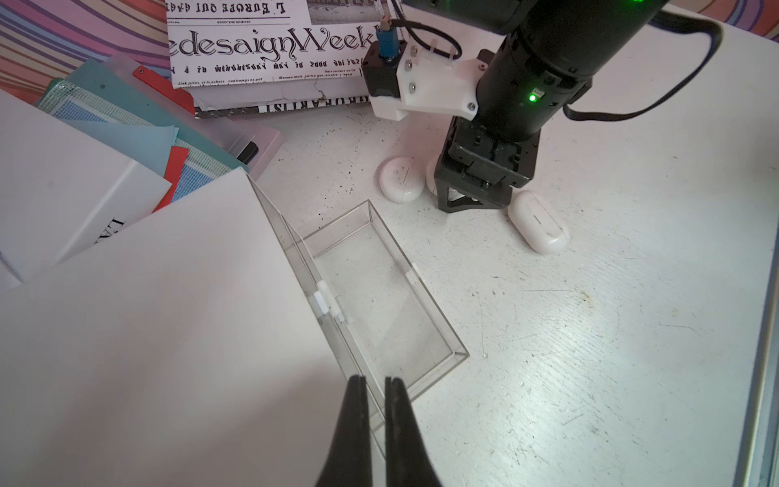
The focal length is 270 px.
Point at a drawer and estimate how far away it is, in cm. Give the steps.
Position in the image: (379, 295)
Edges: (329, 223), (429, 387)
Size in the image = sqrt((429 - 329)**2 + (387 - 223)**2) = 192 px
Actual size ~ 17.8 cm
Distance = focal length * actual size / size in the image = 270 * 17.8 / 192 = 25.0 cm
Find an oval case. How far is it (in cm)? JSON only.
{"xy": [537, 221], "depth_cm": 27.0}
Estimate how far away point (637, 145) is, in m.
0.32
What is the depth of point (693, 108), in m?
0.34
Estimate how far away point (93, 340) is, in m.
0.12
